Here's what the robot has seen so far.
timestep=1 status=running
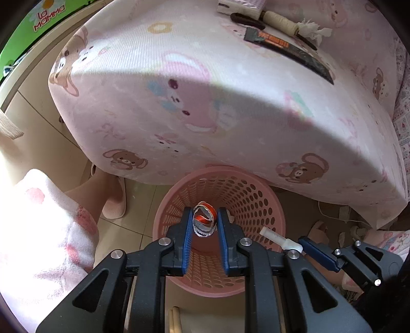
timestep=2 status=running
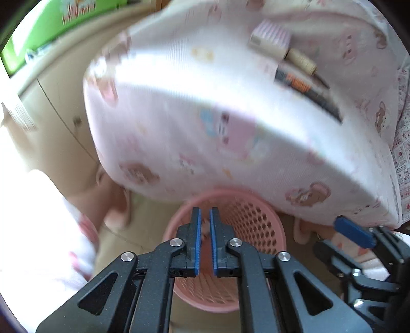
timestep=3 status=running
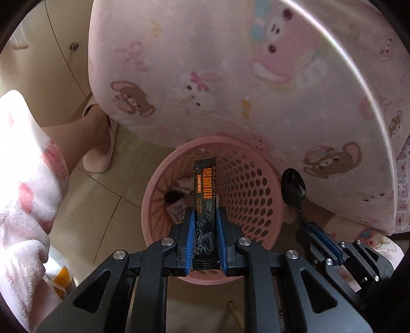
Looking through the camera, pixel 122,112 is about 21.0 cm away.
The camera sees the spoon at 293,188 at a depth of 13.4 cm.
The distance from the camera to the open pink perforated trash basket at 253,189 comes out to 32.4 cm.
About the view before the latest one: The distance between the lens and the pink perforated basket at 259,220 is 33.3 cm.
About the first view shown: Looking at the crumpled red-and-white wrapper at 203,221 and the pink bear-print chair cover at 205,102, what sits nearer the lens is the pink bear-print chair cover.
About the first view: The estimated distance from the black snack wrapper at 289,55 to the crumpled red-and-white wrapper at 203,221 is 16.5 cm.
